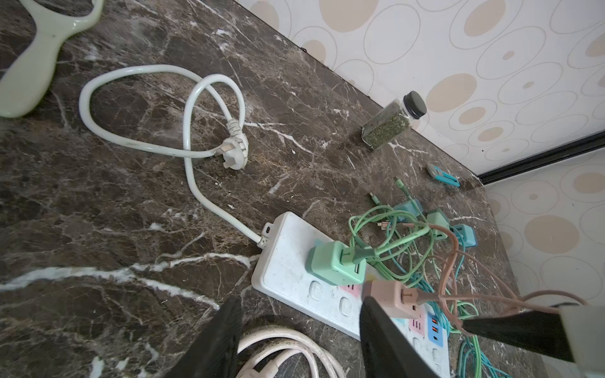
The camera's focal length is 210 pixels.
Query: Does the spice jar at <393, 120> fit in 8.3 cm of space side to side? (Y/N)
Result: Y.
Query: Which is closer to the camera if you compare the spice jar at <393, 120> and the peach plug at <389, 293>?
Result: The peach plug is nearer the lens.
